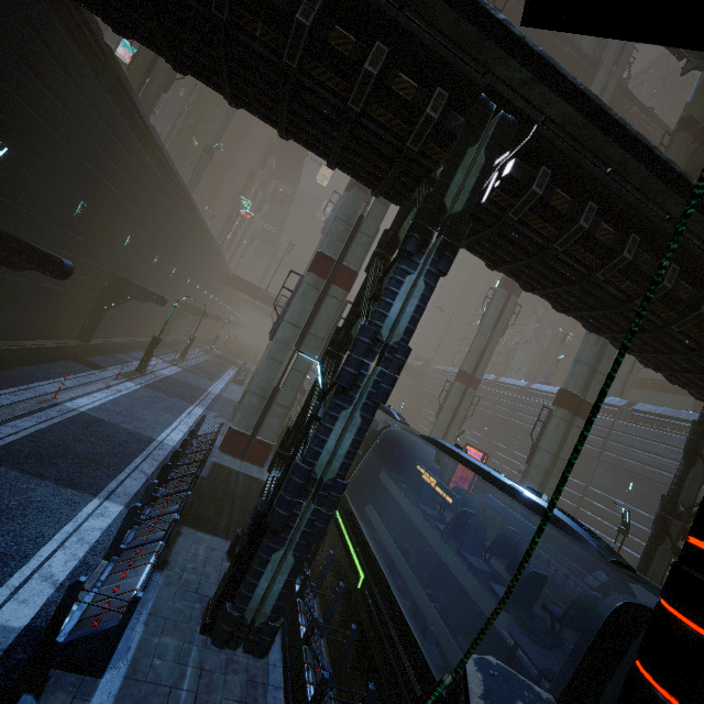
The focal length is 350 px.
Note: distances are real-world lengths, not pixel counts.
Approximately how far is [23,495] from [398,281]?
9.61 meters

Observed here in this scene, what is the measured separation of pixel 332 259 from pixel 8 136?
12167 mm

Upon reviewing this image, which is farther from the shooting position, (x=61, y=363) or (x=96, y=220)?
(x=96, y=220)

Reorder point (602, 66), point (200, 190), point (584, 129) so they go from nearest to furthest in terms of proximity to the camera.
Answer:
point (584, 129), point (602, 66), point (200, 190)

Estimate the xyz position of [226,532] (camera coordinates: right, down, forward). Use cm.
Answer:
(-363, 522, 1016)

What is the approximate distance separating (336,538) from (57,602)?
6.68 m

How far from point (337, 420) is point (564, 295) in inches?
285

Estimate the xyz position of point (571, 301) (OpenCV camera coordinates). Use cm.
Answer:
(619, -141, 992)

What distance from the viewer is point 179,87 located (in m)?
41.3

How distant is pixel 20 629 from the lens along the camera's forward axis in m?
5.35

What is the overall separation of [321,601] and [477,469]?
22.2ft

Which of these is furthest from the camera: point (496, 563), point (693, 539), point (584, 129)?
point (496, 563)

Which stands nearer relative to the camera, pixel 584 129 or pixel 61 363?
pixel 584 129

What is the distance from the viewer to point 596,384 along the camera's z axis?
2019 centimetres

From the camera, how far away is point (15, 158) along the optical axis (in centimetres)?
1280

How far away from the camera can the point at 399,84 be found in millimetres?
6500

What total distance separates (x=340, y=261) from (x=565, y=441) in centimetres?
1605

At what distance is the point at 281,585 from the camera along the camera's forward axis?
6.82m

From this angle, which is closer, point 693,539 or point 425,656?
point 693,539

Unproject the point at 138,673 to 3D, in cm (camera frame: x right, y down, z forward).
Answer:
(-336, 505, 552)

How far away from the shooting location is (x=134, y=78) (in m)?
23.4

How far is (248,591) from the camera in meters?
6.68

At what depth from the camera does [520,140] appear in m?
7.97
